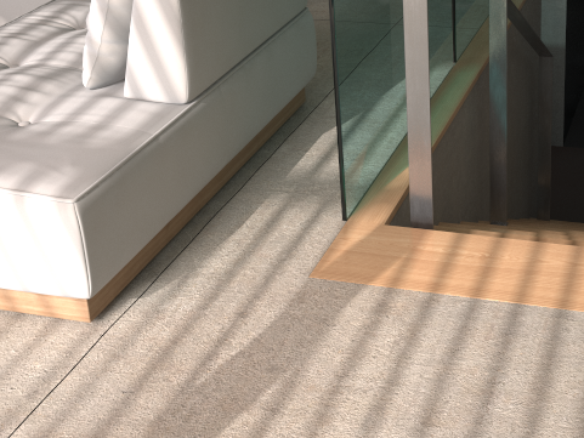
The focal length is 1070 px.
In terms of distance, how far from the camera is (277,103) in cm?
362

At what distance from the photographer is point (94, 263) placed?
2.68 metres

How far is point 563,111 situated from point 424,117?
4121mm

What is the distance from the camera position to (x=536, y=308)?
2.69 m

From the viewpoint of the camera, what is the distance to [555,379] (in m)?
2.43

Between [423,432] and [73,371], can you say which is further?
[73,371]

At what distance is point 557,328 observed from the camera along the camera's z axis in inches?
102

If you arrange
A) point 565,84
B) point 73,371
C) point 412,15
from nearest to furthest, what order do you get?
1. point 73,371
2. point 412,15
3. point 565,84

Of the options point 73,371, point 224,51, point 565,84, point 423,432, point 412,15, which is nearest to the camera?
point 423,432

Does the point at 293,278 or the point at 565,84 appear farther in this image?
the point at 565,84

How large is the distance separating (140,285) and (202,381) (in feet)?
1.60

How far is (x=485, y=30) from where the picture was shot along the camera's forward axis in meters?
4.62

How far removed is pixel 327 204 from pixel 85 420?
3.58ft

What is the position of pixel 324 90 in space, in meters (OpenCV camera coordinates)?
(0.13, -0.50, 4.12)

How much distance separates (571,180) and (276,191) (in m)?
3.65

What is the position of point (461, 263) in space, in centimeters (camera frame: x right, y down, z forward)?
(46, 12, 290)

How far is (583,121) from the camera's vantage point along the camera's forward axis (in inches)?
289

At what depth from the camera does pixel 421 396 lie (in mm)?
2427

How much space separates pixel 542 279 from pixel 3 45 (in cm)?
191

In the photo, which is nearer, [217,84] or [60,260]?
[60,260]

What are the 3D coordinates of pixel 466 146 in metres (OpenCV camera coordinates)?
(0.68, -0.28, 4.12)

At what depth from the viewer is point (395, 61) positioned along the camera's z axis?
3467 mm

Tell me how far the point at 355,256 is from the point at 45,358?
33.3 inches
